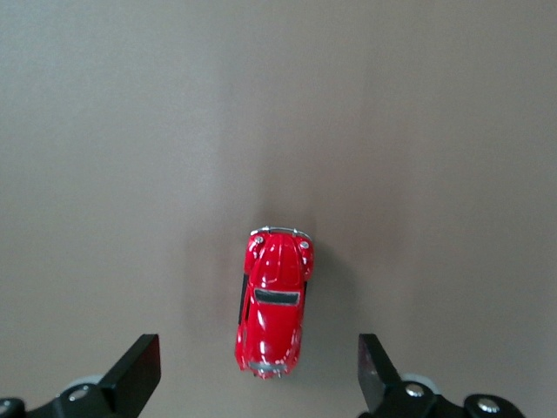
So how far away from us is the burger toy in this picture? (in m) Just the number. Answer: can't see any burger toy
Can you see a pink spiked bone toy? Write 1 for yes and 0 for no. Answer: 0
